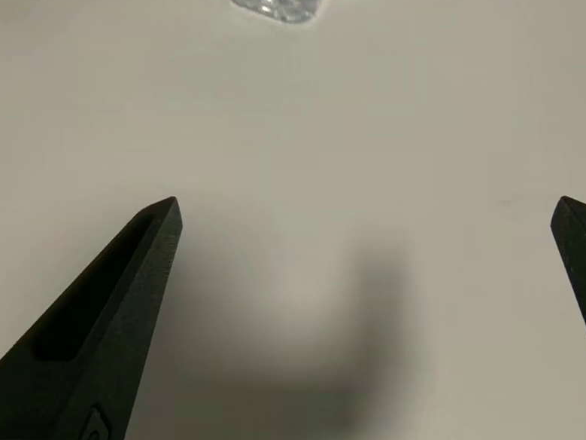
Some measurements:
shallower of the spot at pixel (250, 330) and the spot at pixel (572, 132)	The spot at pixel (250, 330).
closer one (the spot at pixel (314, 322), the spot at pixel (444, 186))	The spot at pixel (314, 322).
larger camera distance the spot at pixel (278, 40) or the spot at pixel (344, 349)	The spot at pixel (278, 40).
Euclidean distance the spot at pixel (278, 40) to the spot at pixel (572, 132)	17.6 cm.
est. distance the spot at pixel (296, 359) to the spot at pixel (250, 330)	2.3 cm.
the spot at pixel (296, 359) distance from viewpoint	20.3 cm.
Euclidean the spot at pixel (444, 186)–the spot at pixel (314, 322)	9.8 cm.
